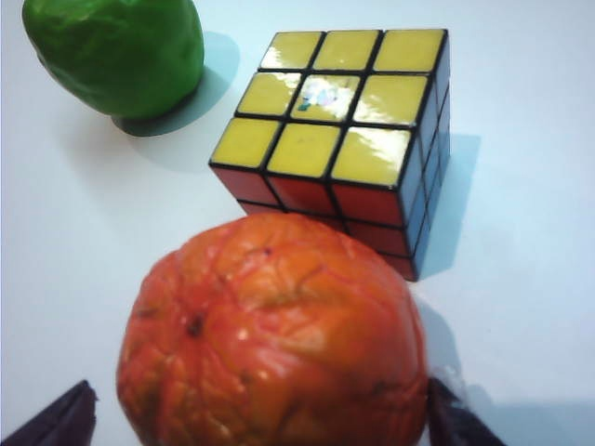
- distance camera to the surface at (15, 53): 0.332 m
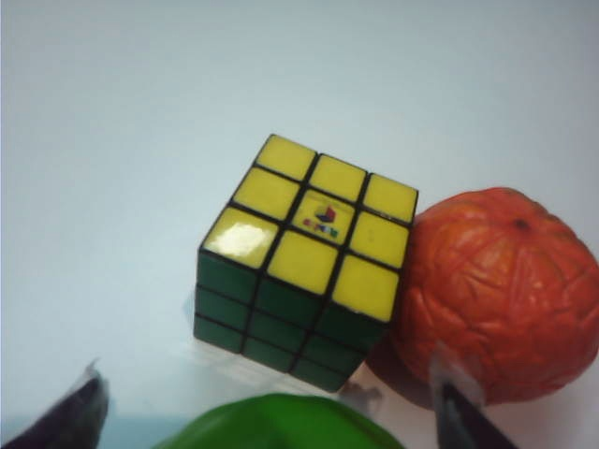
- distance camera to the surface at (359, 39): 0.330 m
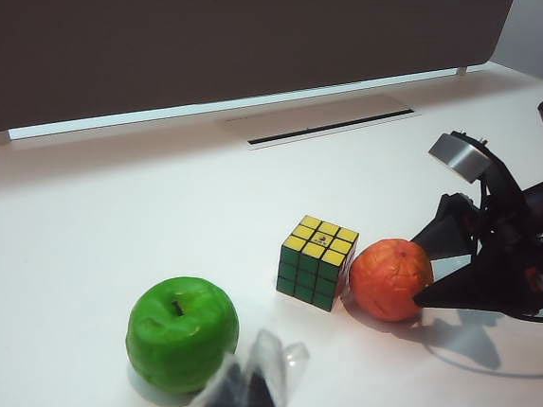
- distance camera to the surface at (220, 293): 0.320 m
